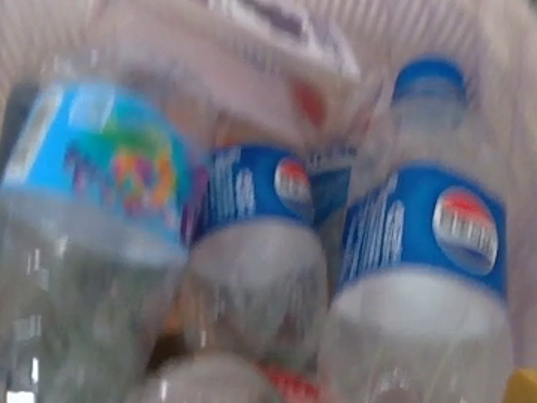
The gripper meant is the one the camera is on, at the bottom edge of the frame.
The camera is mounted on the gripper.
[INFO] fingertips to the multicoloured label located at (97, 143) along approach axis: 10.4 cm
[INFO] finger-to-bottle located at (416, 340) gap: 10.4 cm
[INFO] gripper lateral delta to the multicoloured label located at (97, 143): left 4.8 cm
